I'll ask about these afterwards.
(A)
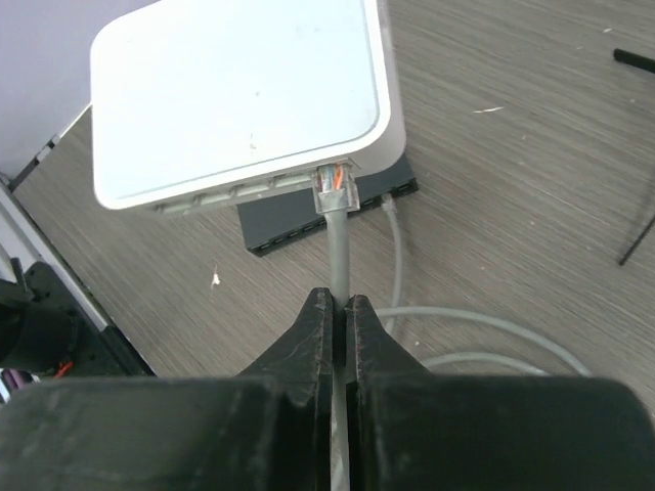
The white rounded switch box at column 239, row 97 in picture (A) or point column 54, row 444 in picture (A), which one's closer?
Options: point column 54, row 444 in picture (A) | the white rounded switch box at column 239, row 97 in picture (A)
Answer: point column 54, row 444 in picture (A)
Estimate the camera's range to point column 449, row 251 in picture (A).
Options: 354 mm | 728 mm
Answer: 354 mm
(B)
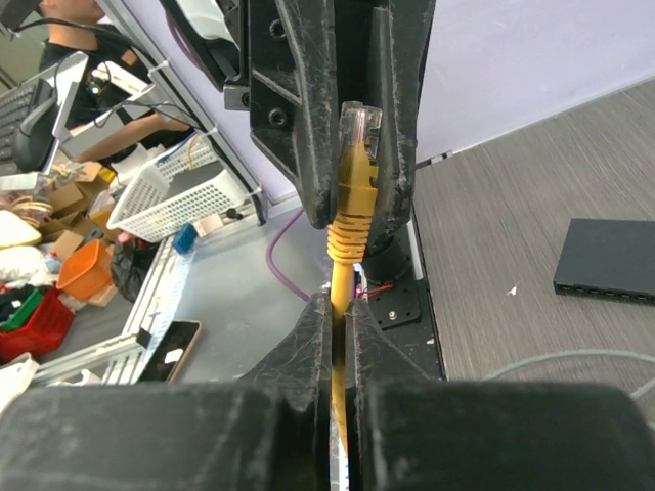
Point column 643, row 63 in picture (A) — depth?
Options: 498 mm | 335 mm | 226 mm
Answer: 335 mm
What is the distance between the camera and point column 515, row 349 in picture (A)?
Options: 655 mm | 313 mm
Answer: 313 mm
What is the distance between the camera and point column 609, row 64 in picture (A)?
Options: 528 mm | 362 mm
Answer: 362 mm
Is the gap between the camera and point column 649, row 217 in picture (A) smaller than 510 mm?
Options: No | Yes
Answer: Yes
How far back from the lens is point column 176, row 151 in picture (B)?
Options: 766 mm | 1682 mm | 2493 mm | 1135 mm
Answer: 1135 mm
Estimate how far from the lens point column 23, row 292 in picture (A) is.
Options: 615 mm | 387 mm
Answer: 387 mm
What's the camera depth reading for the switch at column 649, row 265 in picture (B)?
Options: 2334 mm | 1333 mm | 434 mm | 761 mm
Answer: 434 mm
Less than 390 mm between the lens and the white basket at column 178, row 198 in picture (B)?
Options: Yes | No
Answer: No
